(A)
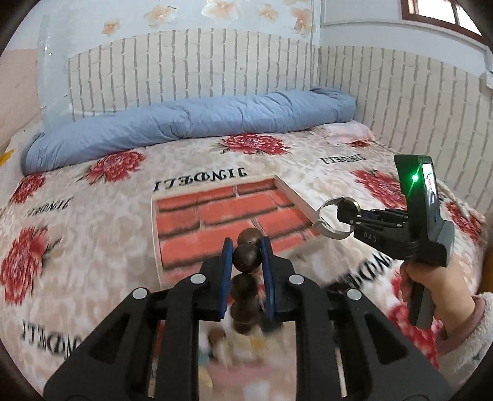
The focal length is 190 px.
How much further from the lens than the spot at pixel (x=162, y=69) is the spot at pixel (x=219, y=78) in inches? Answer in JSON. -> {"result_in": 6.7}
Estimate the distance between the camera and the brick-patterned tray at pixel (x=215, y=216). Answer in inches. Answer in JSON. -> {"result_in": 16.0}
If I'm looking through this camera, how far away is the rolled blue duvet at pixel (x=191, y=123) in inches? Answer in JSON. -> {"result_in": 30.1}
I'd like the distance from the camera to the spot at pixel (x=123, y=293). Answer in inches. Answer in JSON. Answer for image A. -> {"result_in": 9.2}
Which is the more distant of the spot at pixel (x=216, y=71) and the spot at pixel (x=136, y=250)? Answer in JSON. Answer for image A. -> {"result": "spot at pixel (x=216, y=71)"}
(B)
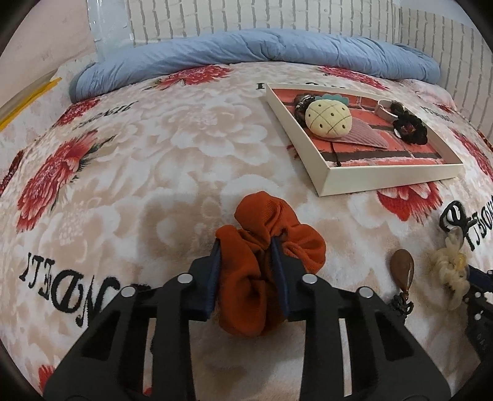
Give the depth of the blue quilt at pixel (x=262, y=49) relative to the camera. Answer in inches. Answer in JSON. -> {"result_in": 22.4}
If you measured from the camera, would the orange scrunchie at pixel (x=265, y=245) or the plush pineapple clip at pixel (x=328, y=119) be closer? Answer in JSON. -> {"result": "orange scrunchie"}
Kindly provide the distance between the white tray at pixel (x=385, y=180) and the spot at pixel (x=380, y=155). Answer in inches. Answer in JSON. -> {"result_in": 2.8}
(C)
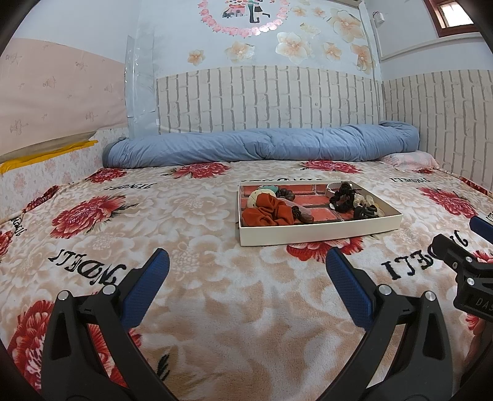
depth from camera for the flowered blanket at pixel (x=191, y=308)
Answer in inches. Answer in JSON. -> {"result_in": 7.0}
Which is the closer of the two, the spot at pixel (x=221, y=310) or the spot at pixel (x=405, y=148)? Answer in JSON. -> {"result": "spot at pixel (x=221, y=310)"}
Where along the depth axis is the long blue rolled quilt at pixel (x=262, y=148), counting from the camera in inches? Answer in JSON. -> {"result_in": 35.5}
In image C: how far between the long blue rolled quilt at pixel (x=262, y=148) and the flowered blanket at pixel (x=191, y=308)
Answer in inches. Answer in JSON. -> {"result_in": 32.3}
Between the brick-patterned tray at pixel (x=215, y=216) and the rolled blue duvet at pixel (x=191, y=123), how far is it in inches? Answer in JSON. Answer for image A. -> {"result_in": 21.1}
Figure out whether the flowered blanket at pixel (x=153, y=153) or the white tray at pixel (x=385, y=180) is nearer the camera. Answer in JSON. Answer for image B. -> {"result": "white tray"}
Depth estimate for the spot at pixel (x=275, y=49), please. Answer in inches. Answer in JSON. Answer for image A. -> {"result_in": 40.5}
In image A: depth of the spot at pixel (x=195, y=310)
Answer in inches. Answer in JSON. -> {"result_in": 2.4}
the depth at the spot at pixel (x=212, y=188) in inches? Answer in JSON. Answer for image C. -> {"result_in": 22.0}
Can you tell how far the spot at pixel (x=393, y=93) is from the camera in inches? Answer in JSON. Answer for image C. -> {"result_in": 38.7}
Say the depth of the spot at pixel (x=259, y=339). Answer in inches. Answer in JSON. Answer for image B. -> {"result_in": 3.6}
